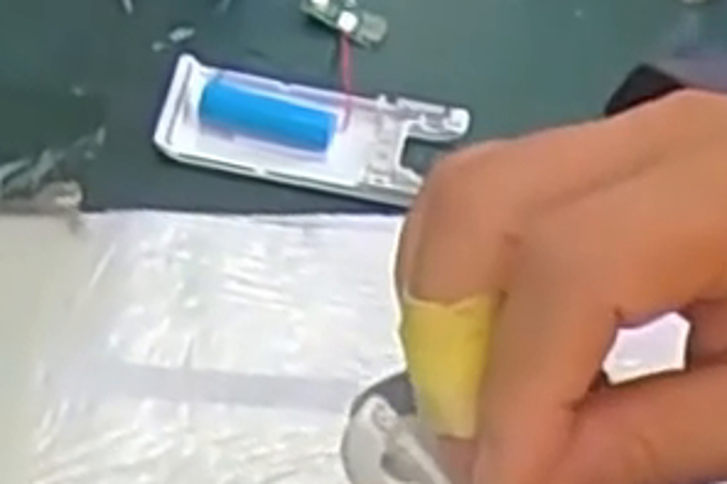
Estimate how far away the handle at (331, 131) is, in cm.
57.2
